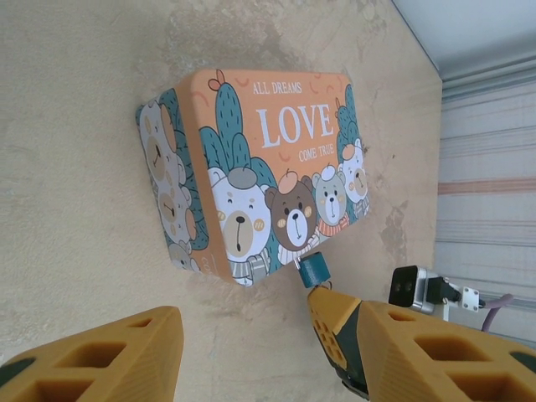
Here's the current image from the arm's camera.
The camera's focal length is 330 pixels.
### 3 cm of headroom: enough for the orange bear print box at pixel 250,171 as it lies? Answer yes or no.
No

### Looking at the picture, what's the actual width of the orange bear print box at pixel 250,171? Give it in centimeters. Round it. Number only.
13

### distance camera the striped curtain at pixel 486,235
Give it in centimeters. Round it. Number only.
66

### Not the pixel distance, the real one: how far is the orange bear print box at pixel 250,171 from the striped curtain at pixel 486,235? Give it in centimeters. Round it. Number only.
65

